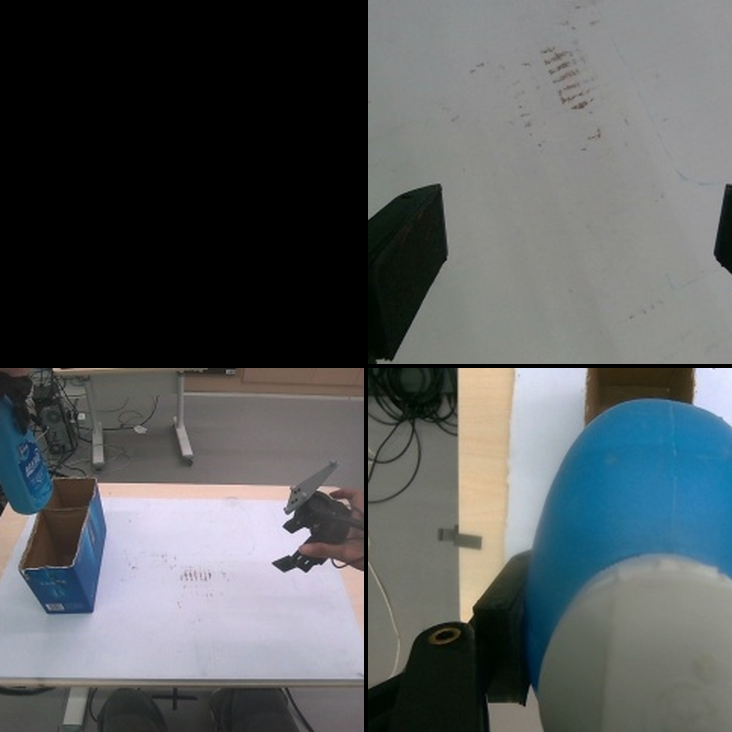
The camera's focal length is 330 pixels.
- What's the distance from my viewpoint to pixel (503,590)?
- 3.3 inches.
- What's the distance from my viewpoint to pixel (373,537)?
- 52.0 inches.
- What's the distance from my viewpoint to pixel (480,459)?
- 20.5 inches.
- What's the distance from my viewpoint to pixel (400,561)?
- 51.6 inches.
- What's the distance from my viewpoint to pixel (440,520)?
- 49.1 inches.
- What's the distance from my viewpoint to pixel (605,523)?
- 2.8 inches.
